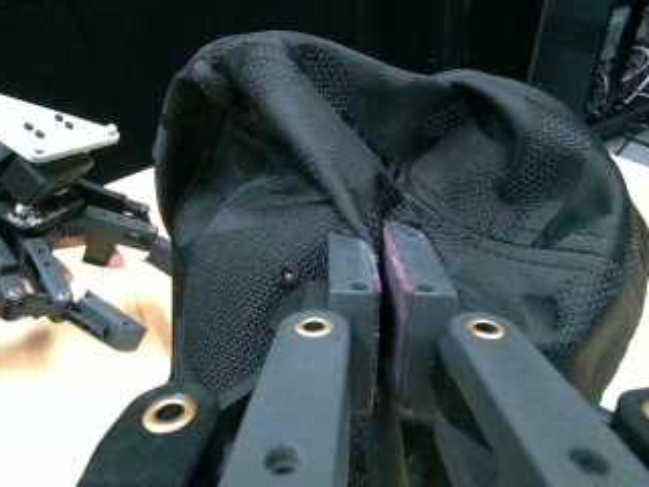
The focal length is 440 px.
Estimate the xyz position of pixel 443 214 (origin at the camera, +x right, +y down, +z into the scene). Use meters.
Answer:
(0.035, -0.009, 0.130)

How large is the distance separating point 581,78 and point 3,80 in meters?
1.557

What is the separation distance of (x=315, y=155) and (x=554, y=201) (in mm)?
68

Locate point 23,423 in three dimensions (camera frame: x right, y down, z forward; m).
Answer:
(-0.215, 0.128, 0.319)

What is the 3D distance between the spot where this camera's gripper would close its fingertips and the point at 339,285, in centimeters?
3.2

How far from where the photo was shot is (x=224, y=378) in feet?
0.348

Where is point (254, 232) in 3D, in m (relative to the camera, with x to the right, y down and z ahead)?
(-0.019, -0.003, 0.120)

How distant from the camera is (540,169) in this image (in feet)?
0.402

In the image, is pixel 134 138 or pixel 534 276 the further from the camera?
pixel 134 138

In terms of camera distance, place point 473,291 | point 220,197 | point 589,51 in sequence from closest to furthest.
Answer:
point 473,291, point 220,197, point 589,51

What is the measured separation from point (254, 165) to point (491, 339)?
9.3cm

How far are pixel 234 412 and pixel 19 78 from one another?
1.161 m

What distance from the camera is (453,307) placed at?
7.8cm

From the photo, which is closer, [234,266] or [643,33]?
[234,266]

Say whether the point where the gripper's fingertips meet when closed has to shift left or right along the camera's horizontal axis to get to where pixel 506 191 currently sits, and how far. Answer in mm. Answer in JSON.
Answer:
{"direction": "right", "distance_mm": 41}

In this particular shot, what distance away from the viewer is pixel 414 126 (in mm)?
143

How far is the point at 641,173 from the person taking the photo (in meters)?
0.430

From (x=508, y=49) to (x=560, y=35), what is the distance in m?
0.153

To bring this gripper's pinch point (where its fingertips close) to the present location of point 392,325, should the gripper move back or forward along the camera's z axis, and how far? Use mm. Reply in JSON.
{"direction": "back", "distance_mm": 24}

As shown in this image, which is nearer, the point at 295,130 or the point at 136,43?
the point at 295,130

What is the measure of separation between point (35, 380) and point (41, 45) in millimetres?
880

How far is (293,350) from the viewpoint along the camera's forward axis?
6.7cm

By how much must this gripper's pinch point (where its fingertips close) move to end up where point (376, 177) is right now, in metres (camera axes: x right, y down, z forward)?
(0.002, -0.024, 0.007)

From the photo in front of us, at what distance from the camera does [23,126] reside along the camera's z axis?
247 mm

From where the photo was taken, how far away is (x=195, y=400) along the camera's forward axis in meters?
0.058

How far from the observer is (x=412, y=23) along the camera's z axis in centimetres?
139.0

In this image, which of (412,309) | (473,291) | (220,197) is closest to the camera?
(412,309)
